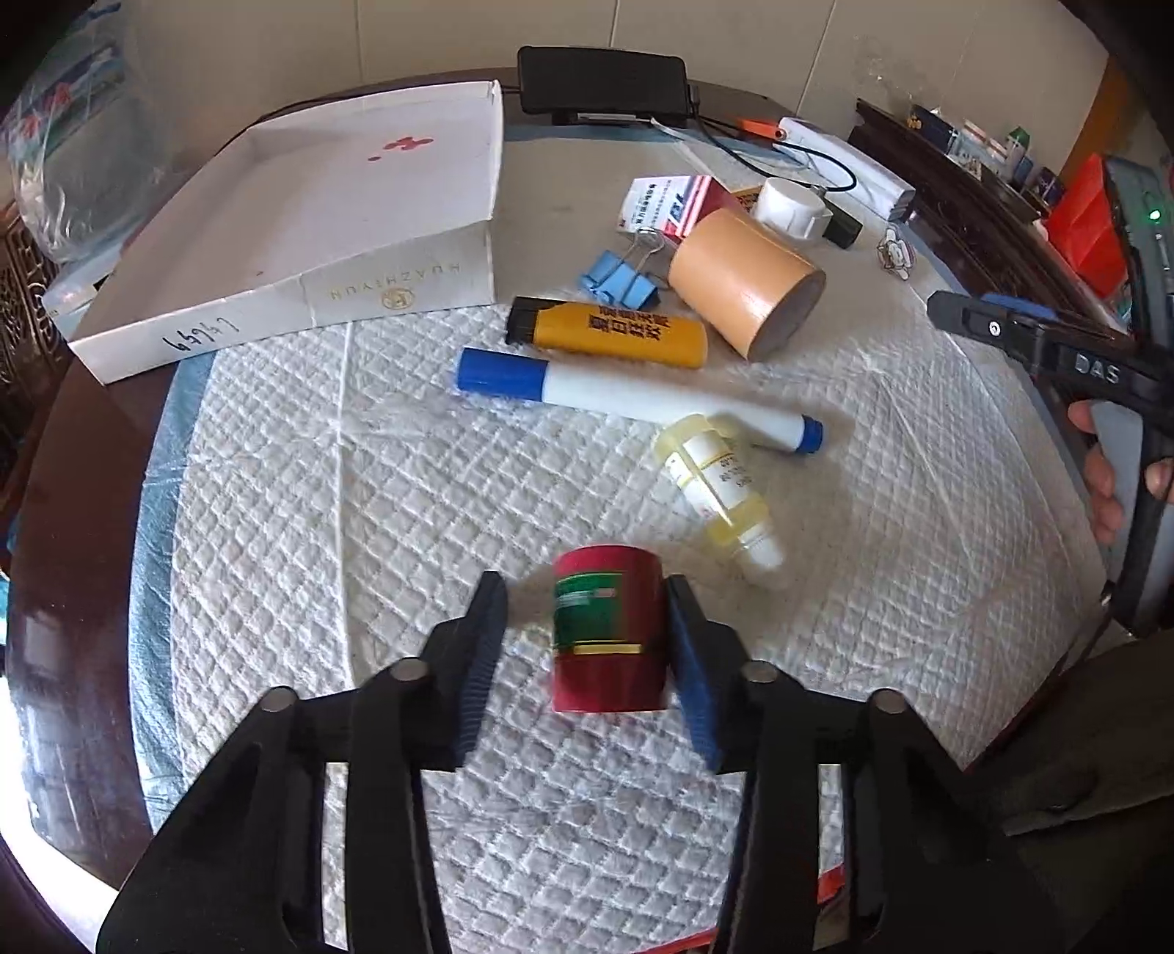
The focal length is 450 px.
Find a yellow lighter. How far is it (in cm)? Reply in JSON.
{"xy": [608, 334], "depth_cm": 14.7}
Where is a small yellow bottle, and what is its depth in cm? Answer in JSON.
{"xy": [715, 488], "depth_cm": 12.6}
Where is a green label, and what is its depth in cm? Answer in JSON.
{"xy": [607, 636], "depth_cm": 9.6}
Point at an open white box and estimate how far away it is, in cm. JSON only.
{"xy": [315, 212], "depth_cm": 19.3}
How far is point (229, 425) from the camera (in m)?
0.12
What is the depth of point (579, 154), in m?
0.25
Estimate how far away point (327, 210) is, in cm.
19.3
